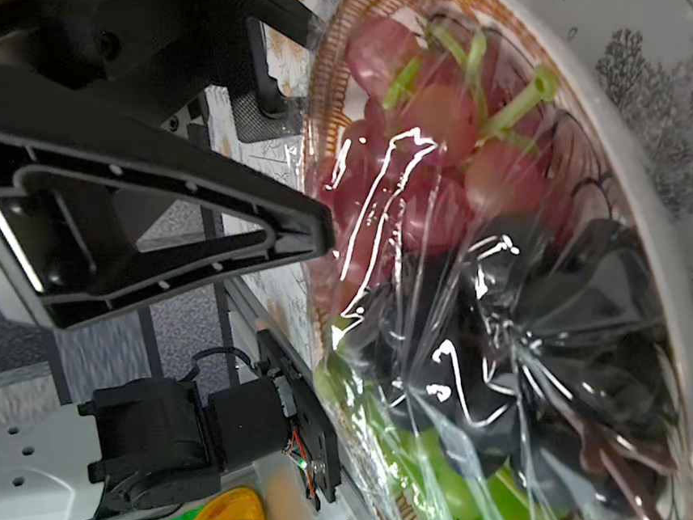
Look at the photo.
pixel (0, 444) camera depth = 44.1 centimetres
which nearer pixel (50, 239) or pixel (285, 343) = pixel (50, 239)
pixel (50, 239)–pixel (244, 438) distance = 35.6 centimetres
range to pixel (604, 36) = 12.2 centimetres
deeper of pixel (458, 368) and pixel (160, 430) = pixel (160, 430)
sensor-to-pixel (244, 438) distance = 50.1 centimetres
